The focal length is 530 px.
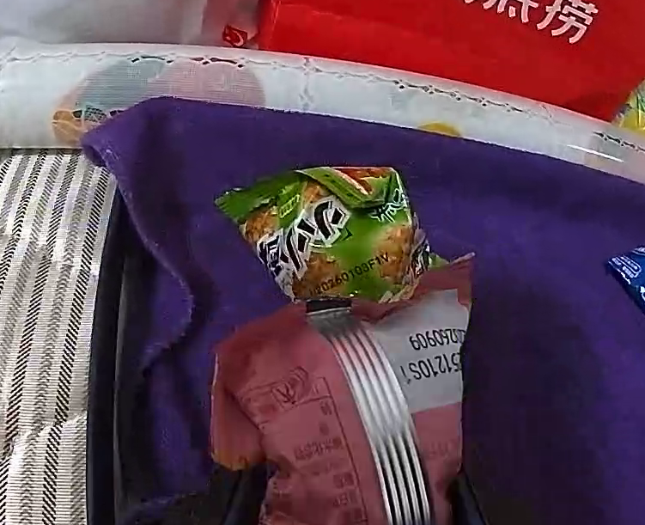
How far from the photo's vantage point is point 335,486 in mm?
83

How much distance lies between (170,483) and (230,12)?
0.255 metres

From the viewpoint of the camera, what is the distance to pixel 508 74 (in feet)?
0.872

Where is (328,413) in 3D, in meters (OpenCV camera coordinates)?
(0.001, 0.026, 0.087)

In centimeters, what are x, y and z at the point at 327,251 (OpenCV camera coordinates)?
(0.2, -0.3, 15.7)

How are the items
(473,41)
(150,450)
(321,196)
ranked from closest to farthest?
1. (150,450)
2. (321,196)
3. (473,41)

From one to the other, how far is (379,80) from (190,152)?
8.6 centimetres

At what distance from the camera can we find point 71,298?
16.7 cm

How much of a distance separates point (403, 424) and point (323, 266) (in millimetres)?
76

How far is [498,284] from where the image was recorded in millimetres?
211

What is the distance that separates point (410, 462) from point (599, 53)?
268mm

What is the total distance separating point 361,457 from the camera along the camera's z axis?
0.276 feet

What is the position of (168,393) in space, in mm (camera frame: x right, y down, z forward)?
(-43, 36, 140)

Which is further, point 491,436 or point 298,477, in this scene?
point 491,436

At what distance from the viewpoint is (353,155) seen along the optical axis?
208mm

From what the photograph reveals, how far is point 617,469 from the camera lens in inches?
6.67

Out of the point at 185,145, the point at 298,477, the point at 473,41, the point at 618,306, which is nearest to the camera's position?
the point at 298,477

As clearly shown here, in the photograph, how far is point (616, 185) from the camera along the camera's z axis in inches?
9.68

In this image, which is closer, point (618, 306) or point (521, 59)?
point (618, 306)

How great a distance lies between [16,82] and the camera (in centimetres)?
17.3

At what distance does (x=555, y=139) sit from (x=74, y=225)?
0.219m

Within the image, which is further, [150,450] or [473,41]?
[473,41]

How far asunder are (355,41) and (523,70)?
94 mm
